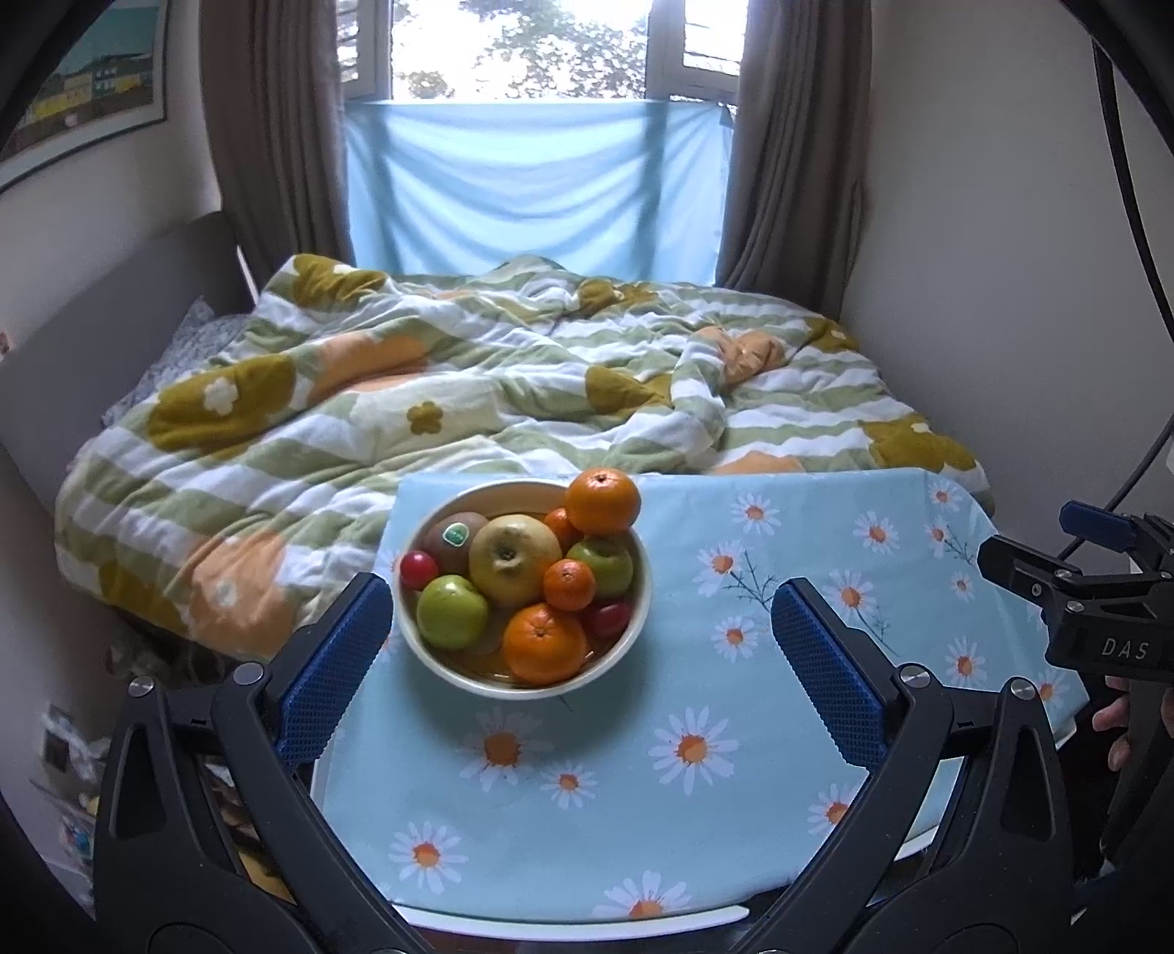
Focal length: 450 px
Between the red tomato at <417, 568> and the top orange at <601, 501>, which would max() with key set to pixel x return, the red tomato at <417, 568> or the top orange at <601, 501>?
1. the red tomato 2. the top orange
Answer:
2. the top orange
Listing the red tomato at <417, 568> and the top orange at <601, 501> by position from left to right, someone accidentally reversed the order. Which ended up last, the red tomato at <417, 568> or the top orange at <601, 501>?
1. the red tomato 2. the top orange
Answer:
1. the red tomato
